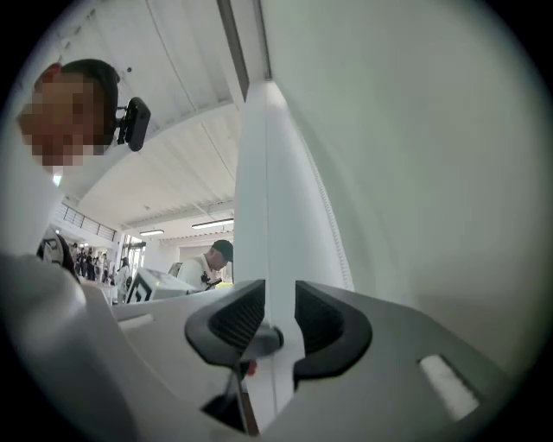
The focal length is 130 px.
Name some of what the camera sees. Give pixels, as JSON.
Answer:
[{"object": "chain", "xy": [335, 234]}]

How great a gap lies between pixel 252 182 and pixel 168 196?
317.4 centimetres

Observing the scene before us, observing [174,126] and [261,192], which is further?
[174,126]

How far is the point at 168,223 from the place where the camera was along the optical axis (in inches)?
120.12

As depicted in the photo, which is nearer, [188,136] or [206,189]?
[188,136]

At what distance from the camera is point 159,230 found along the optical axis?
3.215 metres

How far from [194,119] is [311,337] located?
1.841 m

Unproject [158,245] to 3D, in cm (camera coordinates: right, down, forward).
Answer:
(-491.3, 111.7, 418.2)

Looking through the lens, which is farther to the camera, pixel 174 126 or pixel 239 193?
pixel 174 126

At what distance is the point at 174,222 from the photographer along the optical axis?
307.2 centimetres

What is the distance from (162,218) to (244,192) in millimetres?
4177

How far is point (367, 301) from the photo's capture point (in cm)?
6.1

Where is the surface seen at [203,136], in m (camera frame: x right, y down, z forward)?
(-0.994, -1.090, 1.428)

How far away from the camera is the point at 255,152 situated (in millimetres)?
321

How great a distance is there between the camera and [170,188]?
2169 millimetres

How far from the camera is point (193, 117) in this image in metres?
1.074

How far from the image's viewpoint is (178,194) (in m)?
2.385

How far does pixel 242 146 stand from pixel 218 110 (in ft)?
4.276
